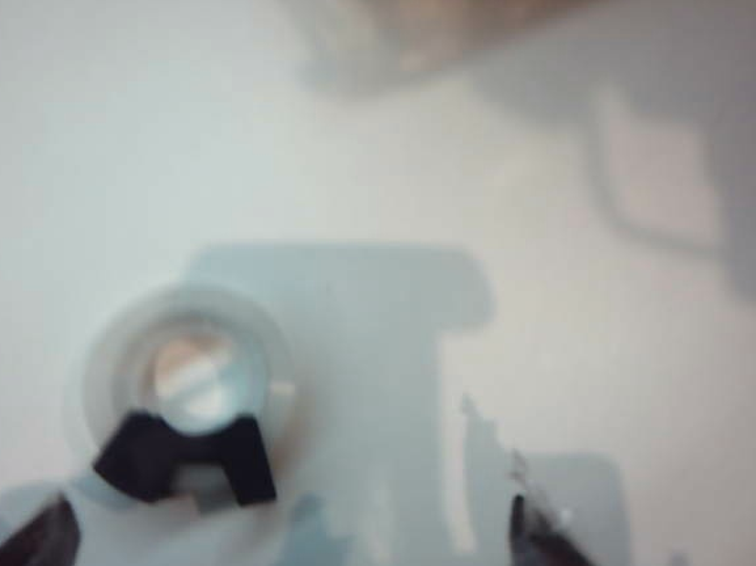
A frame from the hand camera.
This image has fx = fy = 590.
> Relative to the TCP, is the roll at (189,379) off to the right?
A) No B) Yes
A
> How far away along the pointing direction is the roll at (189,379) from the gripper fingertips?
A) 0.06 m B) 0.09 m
A
